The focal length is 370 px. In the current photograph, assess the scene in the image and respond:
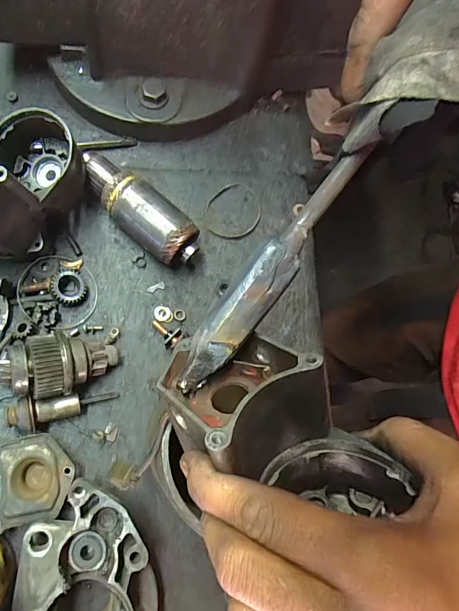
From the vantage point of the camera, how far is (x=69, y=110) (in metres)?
0.397

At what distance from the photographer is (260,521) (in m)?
0.146

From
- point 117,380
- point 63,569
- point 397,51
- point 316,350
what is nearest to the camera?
point 397,51

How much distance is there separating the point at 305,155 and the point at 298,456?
0.352 meters

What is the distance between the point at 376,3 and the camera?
0.189 metres

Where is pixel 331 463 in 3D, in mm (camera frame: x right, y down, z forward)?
(50, 86, 219)

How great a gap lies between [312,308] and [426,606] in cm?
29.8

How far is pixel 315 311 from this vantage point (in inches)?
15.95

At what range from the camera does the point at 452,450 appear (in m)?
0.179

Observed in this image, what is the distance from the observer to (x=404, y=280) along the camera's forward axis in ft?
2.320

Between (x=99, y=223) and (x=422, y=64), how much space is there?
29.3 cm

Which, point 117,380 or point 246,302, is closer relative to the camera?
point 246,302

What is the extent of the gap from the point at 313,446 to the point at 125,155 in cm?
34.8

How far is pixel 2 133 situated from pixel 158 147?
16.7 centimetres

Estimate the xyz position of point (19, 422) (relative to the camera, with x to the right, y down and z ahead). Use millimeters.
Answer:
(-178, 99, 278)

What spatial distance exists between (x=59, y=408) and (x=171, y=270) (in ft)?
0.566

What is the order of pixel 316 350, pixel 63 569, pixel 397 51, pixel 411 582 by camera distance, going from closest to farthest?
pixel 411 582 → pixel 397 51 → pixel 63 569 → pixel 316 350

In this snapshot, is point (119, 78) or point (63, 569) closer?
point (63, 569)

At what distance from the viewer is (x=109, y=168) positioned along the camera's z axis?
350mm

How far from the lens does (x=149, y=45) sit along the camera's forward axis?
1.169 ft

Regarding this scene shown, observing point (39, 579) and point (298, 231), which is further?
point (39, 579)

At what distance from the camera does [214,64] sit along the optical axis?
0.385 m

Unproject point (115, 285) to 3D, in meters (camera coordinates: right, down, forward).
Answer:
(-0.121, -0.020, 0.361)
